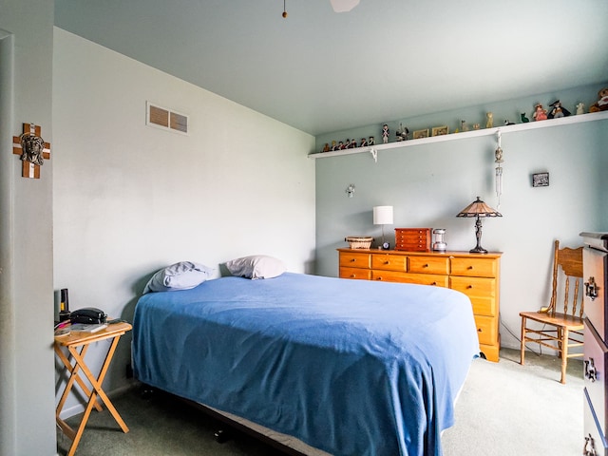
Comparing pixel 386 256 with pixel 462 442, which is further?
pixel 386 256

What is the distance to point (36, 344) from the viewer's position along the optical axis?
1680 mm

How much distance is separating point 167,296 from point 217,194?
1.35 meters

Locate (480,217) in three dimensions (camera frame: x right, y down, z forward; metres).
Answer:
(1.96, -0.12, 3.49)

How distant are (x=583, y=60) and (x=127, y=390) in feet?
15.3

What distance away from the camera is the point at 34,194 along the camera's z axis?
169cm

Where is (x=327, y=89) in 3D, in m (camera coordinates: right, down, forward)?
(0.24, -1.41, 3.22)

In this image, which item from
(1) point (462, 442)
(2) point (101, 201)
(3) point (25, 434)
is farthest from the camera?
(2) point (101, 201)

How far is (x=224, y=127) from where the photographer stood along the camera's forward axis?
11.3ft

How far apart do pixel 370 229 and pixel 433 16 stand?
108 inches

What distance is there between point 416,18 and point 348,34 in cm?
47

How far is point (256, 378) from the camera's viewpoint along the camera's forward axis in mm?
1679

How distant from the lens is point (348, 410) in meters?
1.38

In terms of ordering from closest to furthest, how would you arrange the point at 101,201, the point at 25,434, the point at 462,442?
the point at 25,434, the point at 462,442, the point at 101,201

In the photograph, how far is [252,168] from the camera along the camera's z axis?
380 centimetres

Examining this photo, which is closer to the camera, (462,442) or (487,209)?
(462,442)

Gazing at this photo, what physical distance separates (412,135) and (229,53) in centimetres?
257

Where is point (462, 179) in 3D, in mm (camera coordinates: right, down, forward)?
(1888, -584, 3756)

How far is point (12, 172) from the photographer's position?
5.27 feet

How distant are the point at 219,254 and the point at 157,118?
4.74 feet

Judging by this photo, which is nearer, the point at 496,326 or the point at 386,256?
the point at 496,326

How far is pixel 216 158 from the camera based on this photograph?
3354mm

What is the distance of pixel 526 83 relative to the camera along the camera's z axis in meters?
3.08
